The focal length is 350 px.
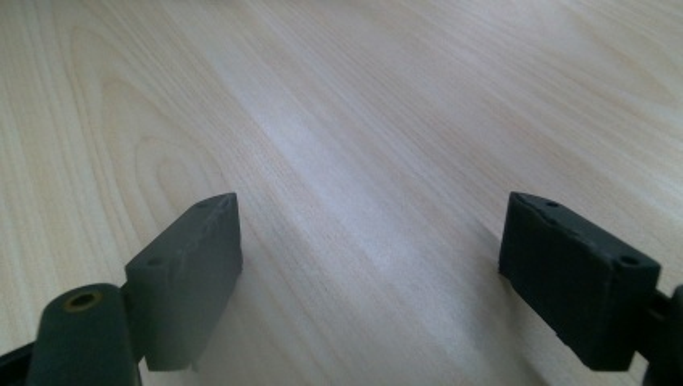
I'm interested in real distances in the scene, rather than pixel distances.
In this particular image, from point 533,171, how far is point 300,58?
10.0 centimetres

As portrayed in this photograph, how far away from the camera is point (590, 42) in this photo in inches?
5.89

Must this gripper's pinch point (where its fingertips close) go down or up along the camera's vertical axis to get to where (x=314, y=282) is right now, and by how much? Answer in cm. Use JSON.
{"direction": "down", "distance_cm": 1.9}

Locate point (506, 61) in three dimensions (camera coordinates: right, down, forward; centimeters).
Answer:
(6.9, -5.4, 14.4)

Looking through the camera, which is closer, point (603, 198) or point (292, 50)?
point (603, 198)

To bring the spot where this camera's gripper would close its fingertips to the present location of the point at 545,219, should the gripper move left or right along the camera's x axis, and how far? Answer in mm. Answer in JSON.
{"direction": "right", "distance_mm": 34}

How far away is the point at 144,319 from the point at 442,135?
0.345ft

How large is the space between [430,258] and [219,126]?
8.7 cm

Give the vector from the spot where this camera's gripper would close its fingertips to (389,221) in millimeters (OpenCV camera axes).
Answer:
(6, 2, -3)

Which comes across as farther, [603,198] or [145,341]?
[603,198]

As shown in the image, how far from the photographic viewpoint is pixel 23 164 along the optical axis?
121mm

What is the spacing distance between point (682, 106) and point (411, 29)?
108mm

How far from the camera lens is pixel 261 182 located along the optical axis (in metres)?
0.117

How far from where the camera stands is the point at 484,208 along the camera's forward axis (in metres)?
0.112

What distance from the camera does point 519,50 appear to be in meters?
0.147

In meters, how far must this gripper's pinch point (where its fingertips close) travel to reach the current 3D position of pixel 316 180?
0.020

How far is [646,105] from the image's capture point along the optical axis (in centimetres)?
13.2

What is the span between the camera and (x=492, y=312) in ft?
0.314

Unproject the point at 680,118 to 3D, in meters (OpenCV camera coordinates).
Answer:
(0.125, -0.028, 0.129)

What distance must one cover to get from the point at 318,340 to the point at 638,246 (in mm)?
99

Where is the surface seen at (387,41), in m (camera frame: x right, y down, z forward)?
(0.020, -0.066, 0.151)

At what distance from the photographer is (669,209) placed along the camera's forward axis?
0.362ft

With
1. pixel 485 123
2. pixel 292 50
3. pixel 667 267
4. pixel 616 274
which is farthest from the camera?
pixel 292 50

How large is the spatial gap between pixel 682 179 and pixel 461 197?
0.074 m

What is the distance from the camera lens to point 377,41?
15.2 centimetres

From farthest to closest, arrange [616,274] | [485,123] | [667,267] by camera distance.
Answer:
1. [485,123]
2. [667,267]
3. [616,274]

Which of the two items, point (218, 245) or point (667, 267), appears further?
point (667, 267)
